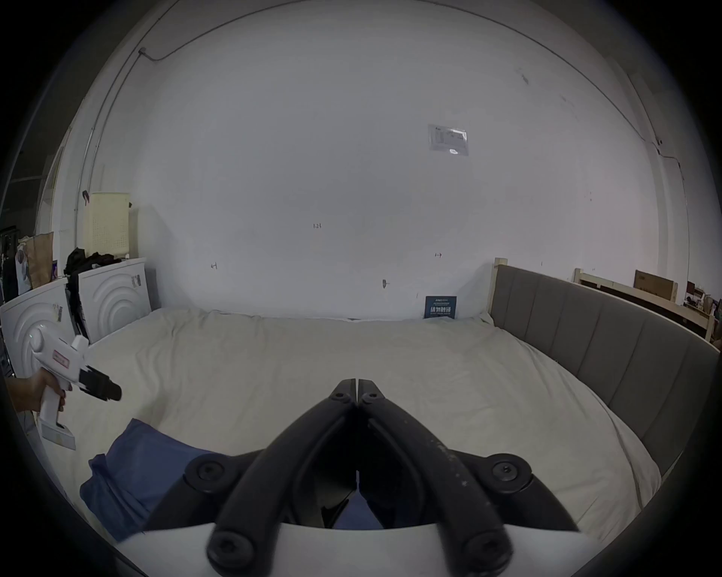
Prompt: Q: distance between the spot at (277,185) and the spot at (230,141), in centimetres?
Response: 46.1 centimetres.

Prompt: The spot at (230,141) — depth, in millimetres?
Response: 887 millimetres.

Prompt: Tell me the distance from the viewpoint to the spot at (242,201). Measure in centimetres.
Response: 97.4 centimetres.

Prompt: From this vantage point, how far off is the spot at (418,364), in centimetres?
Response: 64.0 centimetres.

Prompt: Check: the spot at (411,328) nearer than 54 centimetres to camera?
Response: No.

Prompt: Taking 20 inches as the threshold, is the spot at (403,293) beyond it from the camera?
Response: Yes.

